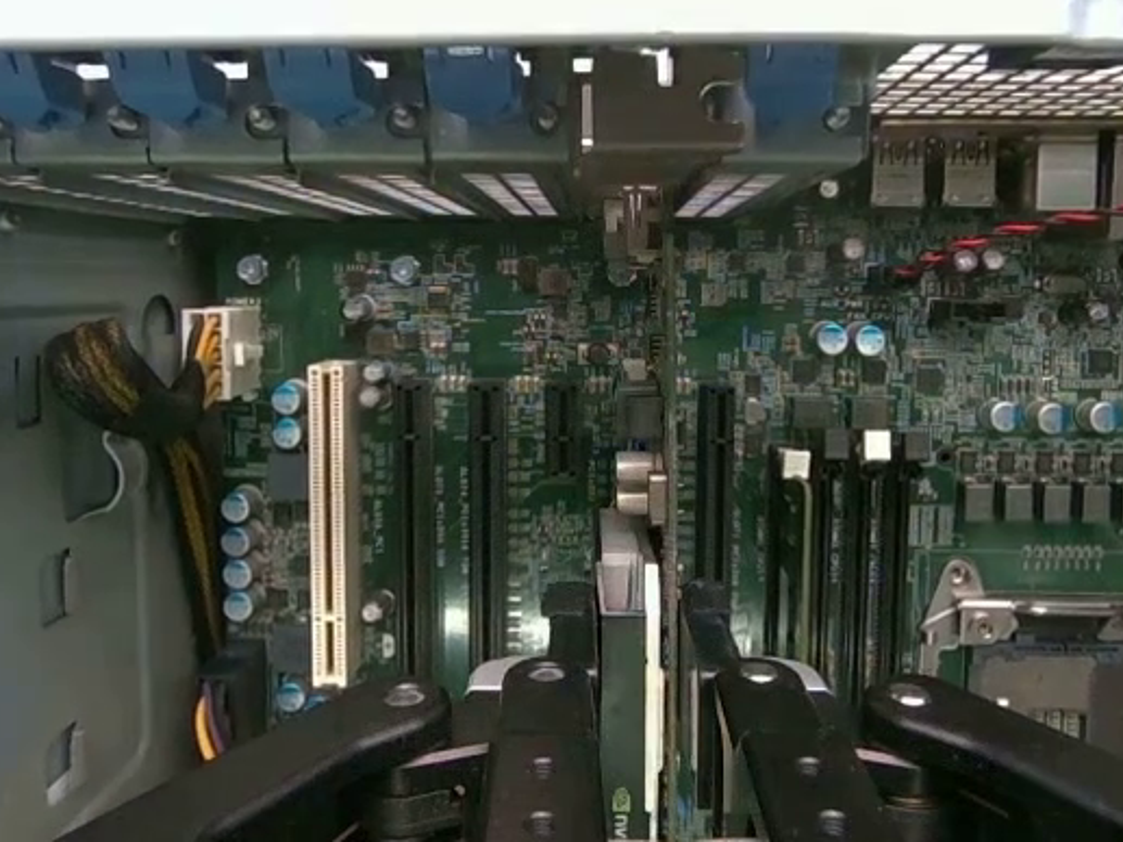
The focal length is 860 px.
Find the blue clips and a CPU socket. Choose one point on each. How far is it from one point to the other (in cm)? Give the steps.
Blue clips: at (472, 81), depth ≈ 10.8 cm
CPU socket: at (1056, 634), depth ≈ 23.0 cm
Gap in the image plane ≈ 18.2 cm
Depth gap = 23.0 - 10.8 = 12.2 cm
Straight-line distance = √(gap in the image plane² + depth gap²) = √(18.2² + 12.2²) = 21.9 cm
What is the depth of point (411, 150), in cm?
12.1
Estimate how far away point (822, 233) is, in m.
0.23
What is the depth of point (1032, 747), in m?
0.09
